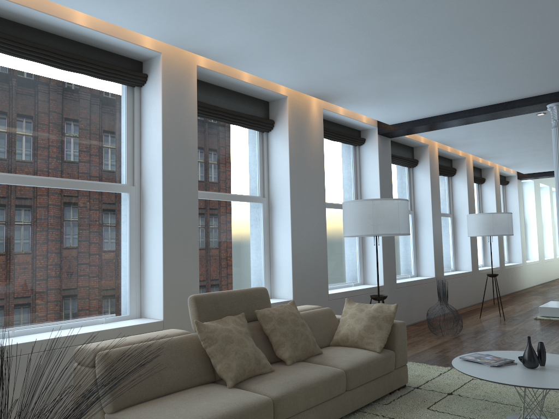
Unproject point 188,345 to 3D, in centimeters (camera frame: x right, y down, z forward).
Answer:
(-61, 90, 322)

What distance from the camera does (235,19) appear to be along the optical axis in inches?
144

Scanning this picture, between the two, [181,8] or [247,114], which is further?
[247,114]

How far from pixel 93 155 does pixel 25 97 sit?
0.67 metres

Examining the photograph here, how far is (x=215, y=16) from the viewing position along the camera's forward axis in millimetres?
3600

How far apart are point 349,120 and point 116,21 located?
3.79 meters

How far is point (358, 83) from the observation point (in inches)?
204

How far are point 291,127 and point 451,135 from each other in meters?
3.48

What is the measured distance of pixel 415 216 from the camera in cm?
867

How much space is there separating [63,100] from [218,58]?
1383mm

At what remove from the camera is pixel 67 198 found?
3875mm

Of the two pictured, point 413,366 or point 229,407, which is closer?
point 229,407

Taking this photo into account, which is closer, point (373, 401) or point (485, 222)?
point (373, 401)

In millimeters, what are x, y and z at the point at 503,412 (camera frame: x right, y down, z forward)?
(1645, 1493, 3554)

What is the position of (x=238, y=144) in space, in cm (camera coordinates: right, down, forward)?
(-46, -73, 546)

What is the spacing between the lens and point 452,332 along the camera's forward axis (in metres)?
6.84

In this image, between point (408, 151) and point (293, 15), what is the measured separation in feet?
17.8

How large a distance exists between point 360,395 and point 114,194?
2610 millimetres

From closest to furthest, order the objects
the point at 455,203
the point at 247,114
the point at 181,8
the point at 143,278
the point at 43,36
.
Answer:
the point at 181,8
the point at 43,36
the point at 143,278
the point at 247,114
the point at 455,203

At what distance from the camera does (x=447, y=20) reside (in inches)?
148

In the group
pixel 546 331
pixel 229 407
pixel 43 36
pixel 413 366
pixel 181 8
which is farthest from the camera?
pixel 546 331

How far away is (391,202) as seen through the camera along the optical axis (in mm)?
4830

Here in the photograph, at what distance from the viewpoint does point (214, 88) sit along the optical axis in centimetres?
511
